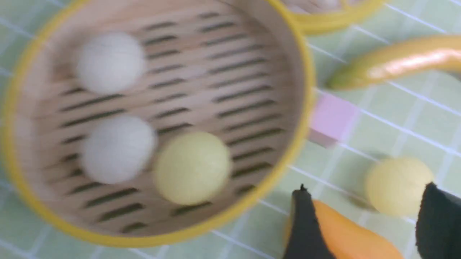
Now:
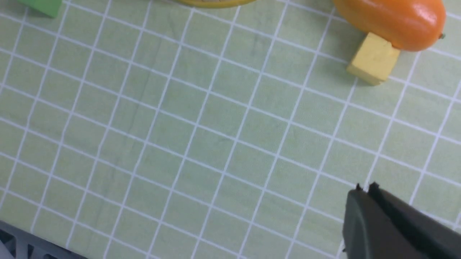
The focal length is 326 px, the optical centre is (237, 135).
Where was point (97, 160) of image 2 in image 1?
out of view
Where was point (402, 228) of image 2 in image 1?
on the gripper
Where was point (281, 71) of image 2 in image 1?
out of view
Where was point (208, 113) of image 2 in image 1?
out of view
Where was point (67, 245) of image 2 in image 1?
out of view
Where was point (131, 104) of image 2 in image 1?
out of view
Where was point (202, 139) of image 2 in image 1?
out of view
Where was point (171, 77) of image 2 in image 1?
out of view
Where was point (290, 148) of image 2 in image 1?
out of view
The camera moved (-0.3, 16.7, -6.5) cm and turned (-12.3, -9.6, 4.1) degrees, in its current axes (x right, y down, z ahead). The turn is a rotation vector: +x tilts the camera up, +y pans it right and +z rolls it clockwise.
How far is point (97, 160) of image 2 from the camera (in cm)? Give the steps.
Same point in image 1: out of view, so can't triangulate
Depth: about 39.3 cm
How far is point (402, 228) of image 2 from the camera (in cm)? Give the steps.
Same point in image 1: it moves with the camera, so can't triangulate
Depth: about 8.8 cm
